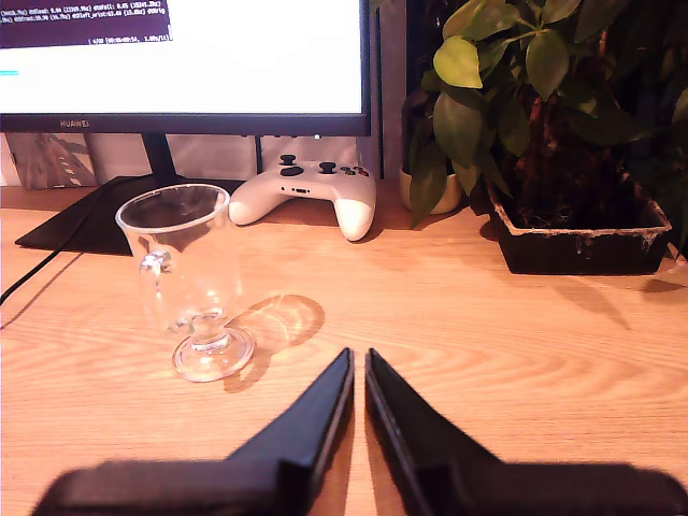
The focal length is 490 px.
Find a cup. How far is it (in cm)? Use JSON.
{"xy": [204, 280], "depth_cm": 28.0}
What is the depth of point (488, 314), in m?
0.361
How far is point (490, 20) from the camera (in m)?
0.338
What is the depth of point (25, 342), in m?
0.367
